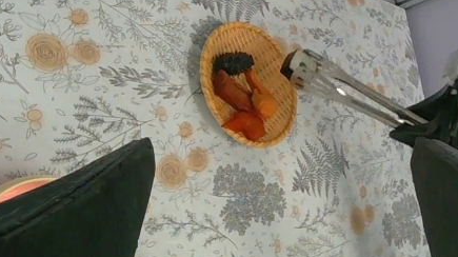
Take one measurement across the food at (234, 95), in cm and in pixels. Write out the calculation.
Real span ≈ 7.1 cm
Opposite edges: (213, 77), (253, 110)
Span in the image = √((253 - 213)² + (110 - 77)²) = 52 px
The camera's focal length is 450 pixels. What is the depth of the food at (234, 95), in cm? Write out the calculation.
Distance = focal length × real span / span in the image = 450 × 7.1 / 52 = 61.4 cm
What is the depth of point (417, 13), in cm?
115.1
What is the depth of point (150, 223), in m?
0.480
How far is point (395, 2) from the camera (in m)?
1.146
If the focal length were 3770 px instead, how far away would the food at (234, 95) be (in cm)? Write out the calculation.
Distance = focal length × real span / span in the image = 3770 × 7.1 / 52 = 514.8 cm
